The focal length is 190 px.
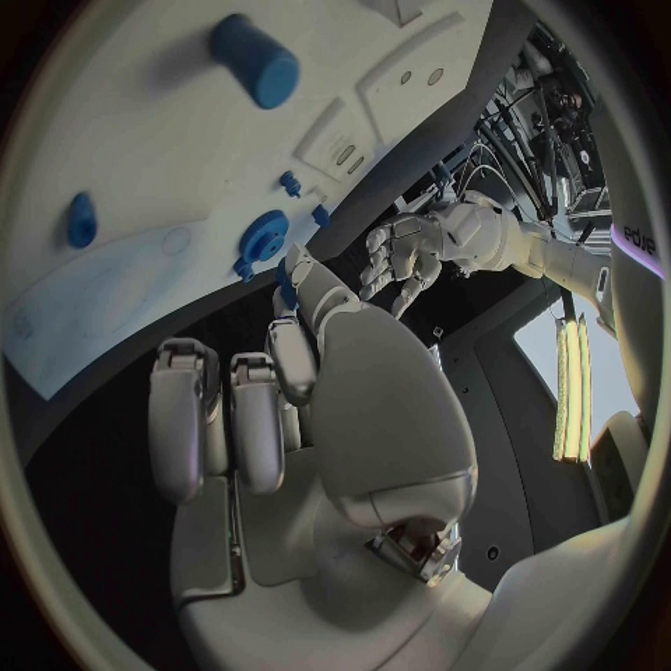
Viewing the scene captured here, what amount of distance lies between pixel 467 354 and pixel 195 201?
9.437 feet

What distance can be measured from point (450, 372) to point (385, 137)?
2610 mm

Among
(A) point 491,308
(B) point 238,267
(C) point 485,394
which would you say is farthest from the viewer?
(A) point 491,308

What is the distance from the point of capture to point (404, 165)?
12.46 inches

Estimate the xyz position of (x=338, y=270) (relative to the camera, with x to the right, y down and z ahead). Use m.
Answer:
(0.062, -0.410, 1.446)

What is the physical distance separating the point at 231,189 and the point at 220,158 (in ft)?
0.10

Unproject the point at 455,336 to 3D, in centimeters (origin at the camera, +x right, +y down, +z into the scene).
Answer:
(201.6, 1.1, 267.4)

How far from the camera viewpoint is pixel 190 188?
0.08 metres

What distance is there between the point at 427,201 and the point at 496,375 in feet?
5.32

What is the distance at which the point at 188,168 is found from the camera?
6.7 centimetres

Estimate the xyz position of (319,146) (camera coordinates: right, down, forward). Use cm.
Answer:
(-1.0, -12.5, 12.5)

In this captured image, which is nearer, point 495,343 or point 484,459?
point 484,459

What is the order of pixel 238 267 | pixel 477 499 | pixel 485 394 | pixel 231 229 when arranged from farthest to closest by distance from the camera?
pixel 485 394, pixel 477 499, pixel 238 267, pixel 231 229

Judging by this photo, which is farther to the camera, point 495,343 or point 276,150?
point 495,343

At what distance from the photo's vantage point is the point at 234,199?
0.12 meters

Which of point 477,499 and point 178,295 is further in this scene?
point 477,499

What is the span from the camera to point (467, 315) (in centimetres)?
251.6

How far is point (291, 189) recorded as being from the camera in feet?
0.46

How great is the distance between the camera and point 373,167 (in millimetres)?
242

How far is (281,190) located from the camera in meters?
0.15

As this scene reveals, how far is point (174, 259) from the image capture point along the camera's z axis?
111 mm

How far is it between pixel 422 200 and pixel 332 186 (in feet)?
4.66
